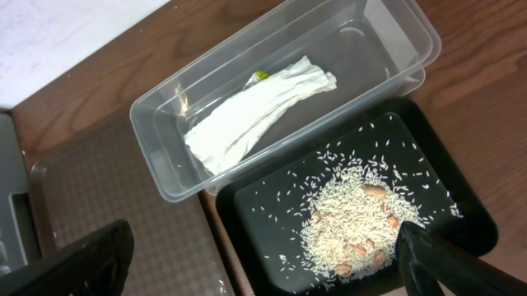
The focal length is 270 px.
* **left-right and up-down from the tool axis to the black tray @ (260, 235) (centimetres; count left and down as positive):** 0.2, 19.0
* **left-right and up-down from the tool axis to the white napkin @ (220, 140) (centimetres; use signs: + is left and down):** 5.5, 6.6
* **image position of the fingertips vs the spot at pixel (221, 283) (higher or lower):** higher
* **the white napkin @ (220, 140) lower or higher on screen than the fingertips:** higher
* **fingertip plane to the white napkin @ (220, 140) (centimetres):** 24.9
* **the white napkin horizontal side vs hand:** left
